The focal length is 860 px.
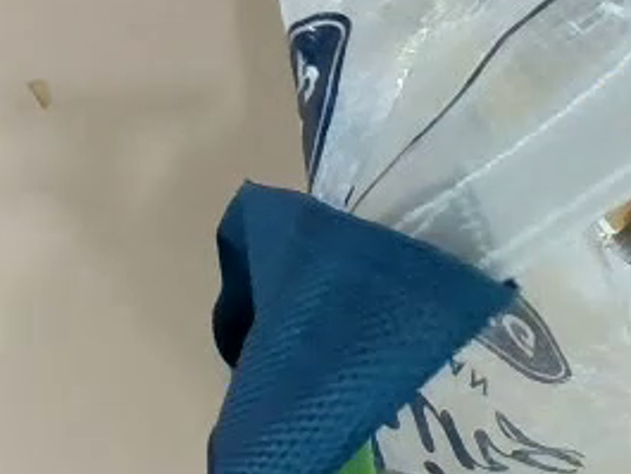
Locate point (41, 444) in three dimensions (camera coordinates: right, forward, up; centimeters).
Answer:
(-12.2, 36.6, -9.4)

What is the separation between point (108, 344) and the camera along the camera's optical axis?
1.179ft

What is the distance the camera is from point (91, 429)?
0.365m

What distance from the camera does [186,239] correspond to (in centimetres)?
35.3

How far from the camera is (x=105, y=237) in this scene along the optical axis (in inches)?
13.88

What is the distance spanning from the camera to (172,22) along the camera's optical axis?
34.0cm

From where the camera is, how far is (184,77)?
34.3 cm

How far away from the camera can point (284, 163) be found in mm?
349

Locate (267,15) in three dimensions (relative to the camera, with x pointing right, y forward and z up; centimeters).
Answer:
(-2.0, 34.1, 8.9)

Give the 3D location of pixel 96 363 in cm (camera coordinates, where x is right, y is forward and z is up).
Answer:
(-9.4, 36.0, -5.5)

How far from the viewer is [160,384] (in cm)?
36.2

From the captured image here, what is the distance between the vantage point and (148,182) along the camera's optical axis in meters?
0.350
